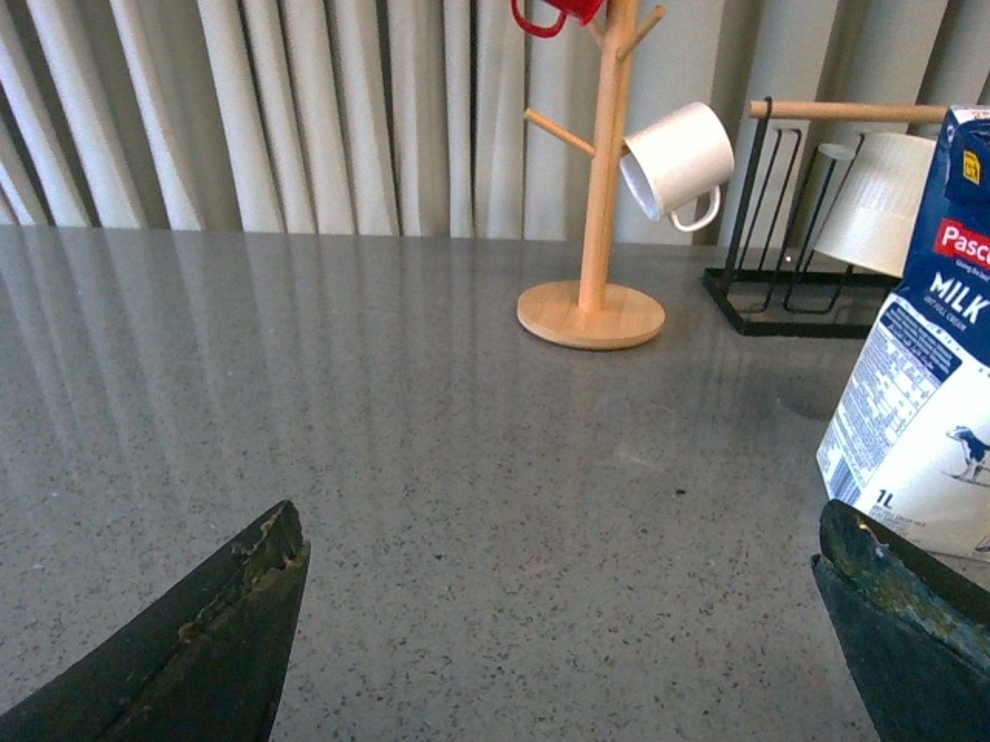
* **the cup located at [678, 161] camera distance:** 460 millimeters
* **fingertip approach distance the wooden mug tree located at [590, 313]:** 411 millimeters
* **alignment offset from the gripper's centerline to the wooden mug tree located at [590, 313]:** Right 74 millimeters; down 146 millimeters
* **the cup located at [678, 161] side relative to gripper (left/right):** Right
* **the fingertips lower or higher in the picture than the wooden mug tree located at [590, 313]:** Lower
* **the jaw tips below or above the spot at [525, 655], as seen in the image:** Above
